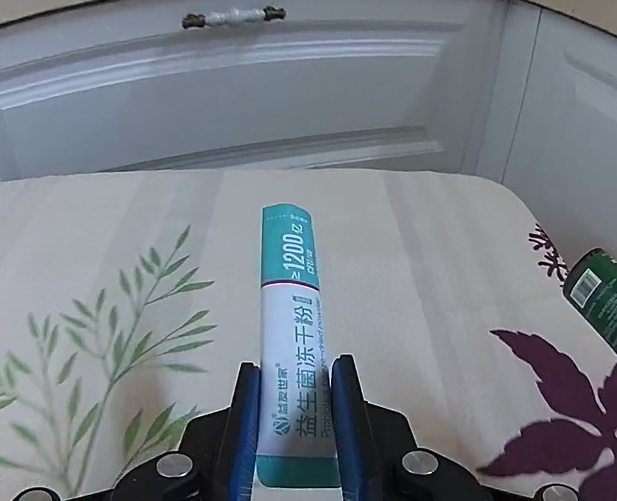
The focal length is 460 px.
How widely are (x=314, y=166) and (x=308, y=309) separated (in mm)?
544

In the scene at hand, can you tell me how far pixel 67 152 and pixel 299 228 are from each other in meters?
0.482

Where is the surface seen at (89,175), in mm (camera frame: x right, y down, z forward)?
(-175, -61, 337)

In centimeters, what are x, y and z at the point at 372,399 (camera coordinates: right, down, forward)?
(2.8, 6.5, 19.3)

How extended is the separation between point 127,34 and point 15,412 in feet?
1.409

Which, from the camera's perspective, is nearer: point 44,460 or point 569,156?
point 44,460

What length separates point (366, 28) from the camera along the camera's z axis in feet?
1.797

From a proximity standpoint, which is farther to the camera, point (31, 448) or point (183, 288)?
point (183, 288)

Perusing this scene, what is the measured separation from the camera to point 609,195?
510 mm

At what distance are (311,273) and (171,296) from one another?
4.99 inches

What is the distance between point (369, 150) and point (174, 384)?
544mm

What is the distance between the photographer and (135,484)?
6.8 cm

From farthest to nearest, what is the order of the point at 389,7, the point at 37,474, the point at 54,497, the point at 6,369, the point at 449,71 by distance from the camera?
the point at 449,71, the point at 389,7, the point at 6,369, the point at 37,474, the point at 54,497

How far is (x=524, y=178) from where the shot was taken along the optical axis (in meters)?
0.665

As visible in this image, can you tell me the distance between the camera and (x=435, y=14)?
56.1 cm

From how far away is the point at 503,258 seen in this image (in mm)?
271

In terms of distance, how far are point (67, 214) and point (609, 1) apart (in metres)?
0.600

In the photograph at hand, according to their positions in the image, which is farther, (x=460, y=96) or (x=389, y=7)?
(x=460, y=96)

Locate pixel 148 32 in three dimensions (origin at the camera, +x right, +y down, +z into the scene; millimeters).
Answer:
(-179, -248, 459)

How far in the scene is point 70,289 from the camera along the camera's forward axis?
23.8 centimetres

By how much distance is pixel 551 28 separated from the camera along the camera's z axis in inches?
20.71

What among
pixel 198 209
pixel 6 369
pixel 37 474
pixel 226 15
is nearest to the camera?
pixel 37 474

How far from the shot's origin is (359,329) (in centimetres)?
22.5
